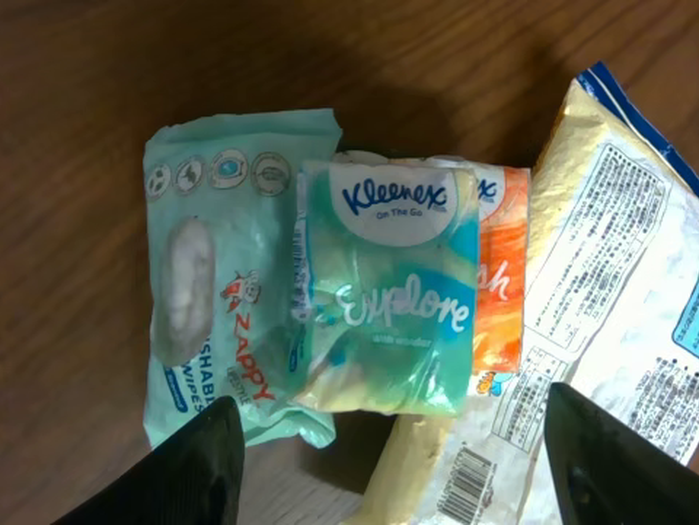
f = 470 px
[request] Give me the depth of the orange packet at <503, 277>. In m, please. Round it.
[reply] 0.16 m
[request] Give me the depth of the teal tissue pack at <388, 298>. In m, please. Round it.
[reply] 0.13 m
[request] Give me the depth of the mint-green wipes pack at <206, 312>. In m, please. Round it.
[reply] 0.16 m
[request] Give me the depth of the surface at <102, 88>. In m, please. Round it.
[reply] 0.19 m
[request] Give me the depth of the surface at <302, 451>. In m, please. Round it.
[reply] 0.21 m
